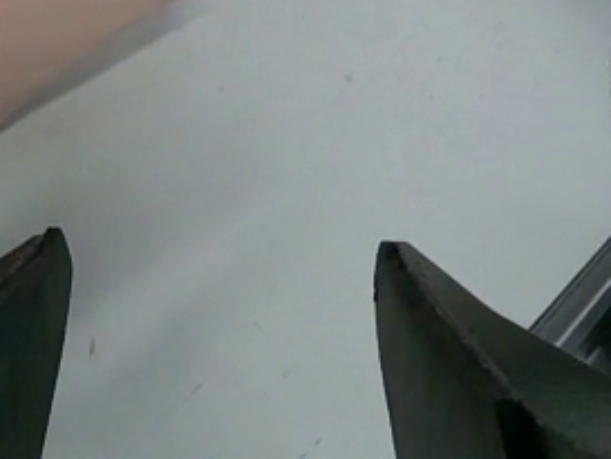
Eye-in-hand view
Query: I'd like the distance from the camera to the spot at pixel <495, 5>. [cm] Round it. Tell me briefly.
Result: Measured from the camera, the spot at pixel <495, 5> is 40 cm away.
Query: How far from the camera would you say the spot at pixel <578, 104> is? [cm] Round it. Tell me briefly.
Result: The camera is separated from the spot at pixel <578, 104> by 44 cm.
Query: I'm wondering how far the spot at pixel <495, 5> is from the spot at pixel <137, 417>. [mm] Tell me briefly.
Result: The distance from the spot at pixel <137, 417> to the spot at pixel <495, 5> is 250 mm.
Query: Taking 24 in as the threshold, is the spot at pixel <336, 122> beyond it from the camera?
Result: No.
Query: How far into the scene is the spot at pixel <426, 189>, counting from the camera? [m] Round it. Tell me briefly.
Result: The spot at pixel <426, 189> lies at roughly 0.36 m from the camera.
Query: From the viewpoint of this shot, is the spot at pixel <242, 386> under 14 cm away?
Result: No.
